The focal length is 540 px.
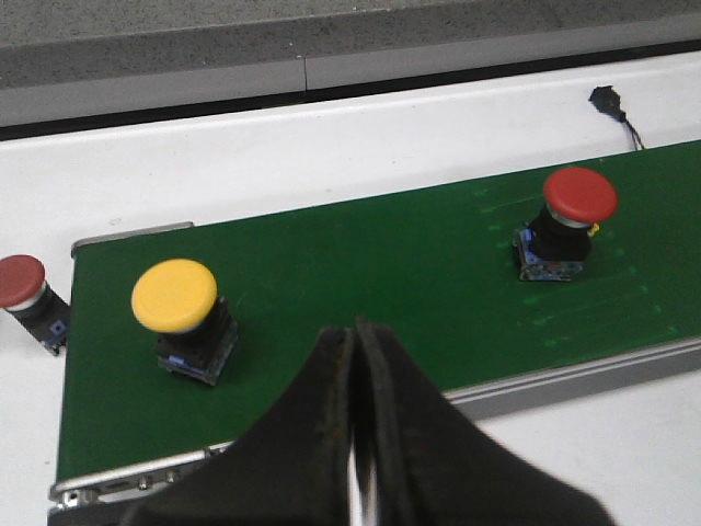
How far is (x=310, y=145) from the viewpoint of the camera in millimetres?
500

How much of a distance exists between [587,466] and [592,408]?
0.125 feet

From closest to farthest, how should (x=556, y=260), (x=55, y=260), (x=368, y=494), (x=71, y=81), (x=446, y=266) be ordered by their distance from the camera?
(x=368, y=494), (x=556, y=260), (x=446, y=266), (x=55, y=260), (x=71, y=81)

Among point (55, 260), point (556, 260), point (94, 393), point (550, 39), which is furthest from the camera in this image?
point (550, 39)

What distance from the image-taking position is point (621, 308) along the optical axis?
32.8 cm

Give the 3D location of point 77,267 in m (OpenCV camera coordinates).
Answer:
(-0.174, 0.019, 0.343)

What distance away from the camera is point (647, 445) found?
1.145 feet

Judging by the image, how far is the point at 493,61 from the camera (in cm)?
54.7

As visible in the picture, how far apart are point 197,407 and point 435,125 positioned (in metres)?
0.341

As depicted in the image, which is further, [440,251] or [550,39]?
[550,39]

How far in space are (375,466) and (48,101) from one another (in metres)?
0.508

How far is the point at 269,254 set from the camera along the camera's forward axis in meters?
0.350

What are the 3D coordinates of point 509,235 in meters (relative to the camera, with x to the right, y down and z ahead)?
(0.105, -0.002, 0.358)

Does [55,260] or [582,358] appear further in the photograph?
[55,260]

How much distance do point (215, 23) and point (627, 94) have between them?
402mm

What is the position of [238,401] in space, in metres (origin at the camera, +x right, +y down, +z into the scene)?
(-0.062, 0.089, 0.296)

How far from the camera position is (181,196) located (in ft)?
1.519

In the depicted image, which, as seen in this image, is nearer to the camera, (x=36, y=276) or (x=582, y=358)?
(x=582, y=358)

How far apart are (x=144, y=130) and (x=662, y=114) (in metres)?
0.498

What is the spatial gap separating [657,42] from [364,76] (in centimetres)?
32.0

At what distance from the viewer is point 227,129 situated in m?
0.510

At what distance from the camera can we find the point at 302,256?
13.76 inches

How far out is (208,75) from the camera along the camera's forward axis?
48.6 cm
